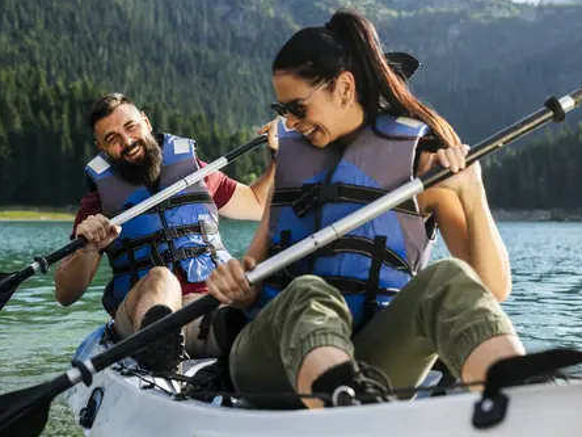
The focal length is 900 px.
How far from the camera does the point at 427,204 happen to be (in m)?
3.87

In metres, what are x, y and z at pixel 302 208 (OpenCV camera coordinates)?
(0.05, -0.05, 3.94)

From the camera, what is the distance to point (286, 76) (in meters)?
3.65

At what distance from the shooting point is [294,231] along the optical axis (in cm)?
394

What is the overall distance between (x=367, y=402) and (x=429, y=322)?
41 cm

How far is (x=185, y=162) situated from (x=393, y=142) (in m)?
2.84

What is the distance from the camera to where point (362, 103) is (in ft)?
12.7

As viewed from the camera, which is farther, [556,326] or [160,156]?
[556,326]

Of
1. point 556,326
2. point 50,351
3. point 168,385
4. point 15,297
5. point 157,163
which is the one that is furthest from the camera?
point 15,297

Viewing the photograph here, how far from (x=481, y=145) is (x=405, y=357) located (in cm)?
100

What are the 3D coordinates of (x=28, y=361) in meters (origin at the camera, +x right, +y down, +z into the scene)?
(-2.66, 1.45, 9.04)

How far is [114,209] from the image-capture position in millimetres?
6252

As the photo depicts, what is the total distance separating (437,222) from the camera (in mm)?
3972

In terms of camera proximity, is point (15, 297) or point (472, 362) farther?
point (15, 297)

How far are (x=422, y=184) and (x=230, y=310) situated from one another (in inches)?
43.2

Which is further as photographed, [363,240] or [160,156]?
[160,156]

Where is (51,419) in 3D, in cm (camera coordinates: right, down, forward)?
(-171, 143, 639)

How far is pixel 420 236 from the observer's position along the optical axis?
3.80m

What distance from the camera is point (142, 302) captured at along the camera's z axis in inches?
206

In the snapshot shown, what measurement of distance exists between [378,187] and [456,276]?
81 cm

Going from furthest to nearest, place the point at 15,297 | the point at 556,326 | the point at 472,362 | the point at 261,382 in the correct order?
the point at 15,297 > the point at 556,326 > the point at 261,382 > the point at 472,362

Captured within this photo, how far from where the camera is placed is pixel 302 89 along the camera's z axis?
12.0ft

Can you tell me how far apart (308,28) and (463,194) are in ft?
3.07
